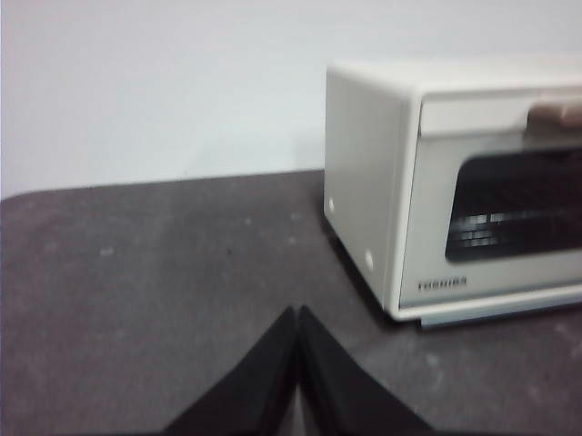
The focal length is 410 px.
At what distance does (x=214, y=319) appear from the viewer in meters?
0.372

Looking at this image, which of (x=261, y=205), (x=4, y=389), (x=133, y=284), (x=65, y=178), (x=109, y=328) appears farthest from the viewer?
(x=65, y=178)

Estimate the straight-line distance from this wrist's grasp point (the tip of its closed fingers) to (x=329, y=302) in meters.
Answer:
0.275

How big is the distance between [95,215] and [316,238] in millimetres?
319

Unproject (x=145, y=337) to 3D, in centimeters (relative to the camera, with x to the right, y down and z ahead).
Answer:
(-12.9, 10.1, 35.2)

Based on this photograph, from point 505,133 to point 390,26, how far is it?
47.2cm

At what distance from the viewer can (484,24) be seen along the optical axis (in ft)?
2.267

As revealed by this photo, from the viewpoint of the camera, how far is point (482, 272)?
0.324 meters

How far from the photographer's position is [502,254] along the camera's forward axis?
0.321 meters

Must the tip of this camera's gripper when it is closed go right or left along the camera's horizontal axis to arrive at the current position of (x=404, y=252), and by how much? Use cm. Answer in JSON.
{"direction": "right", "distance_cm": 7.7}

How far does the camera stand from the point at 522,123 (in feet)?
0.885

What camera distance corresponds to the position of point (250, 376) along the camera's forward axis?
0.083 m

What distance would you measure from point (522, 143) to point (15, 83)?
67.1cm

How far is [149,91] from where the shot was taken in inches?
25.40

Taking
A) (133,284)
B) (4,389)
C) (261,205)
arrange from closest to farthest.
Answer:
(4,389)
(133,284)
(261,205)

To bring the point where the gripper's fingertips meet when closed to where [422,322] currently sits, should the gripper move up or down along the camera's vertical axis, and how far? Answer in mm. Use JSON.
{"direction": "down", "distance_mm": 55}

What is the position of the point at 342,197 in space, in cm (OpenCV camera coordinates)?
(4.5, -2.1, 41.5)

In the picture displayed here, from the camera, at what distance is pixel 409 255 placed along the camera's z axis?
0.992 feet

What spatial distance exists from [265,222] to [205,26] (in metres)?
0.314

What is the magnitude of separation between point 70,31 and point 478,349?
654 mm

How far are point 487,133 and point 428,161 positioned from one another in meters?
0.042

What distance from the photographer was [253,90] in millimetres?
672

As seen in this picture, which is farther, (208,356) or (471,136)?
(208,356)

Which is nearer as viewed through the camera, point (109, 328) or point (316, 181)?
point (109, 328)

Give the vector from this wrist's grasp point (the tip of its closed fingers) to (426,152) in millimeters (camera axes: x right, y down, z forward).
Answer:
(81, -72, 143)

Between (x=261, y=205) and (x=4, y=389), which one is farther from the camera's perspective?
(x=261, y=205)

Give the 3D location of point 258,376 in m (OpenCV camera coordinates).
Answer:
(-0.008, 0.032, 0.083)
